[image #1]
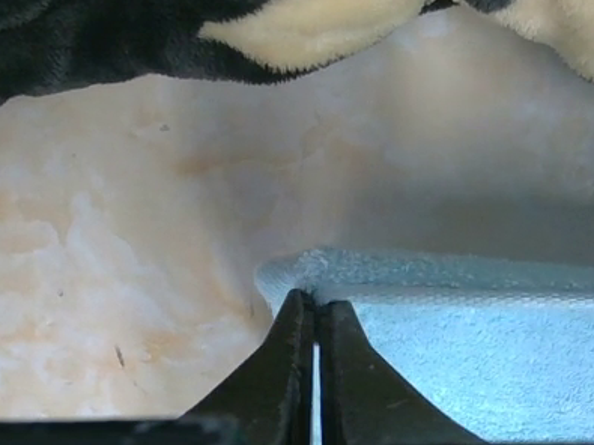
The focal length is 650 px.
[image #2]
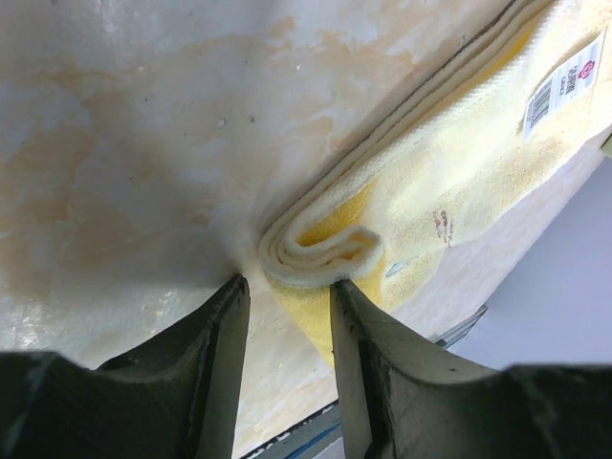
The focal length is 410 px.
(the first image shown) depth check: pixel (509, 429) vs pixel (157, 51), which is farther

Pixel (509, 429).

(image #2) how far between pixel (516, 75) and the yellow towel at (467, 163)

4.2 centimeters.

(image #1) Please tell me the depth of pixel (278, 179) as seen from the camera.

24.7 centimeters.

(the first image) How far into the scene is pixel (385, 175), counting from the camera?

24.5 centimeters.

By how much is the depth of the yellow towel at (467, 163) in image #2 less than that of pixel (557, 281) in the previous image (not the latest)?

5.5 centimeters.

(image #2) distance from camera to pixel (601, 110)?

24.3 centimeters.

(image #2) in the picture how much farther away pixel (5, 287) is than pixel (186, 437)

2.5 centimeters.

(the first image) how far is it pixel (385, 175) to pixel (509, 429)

10.7 centimeters.

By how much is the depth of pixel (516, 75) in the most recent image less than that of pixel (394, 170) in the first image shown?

8.5 centimeters.

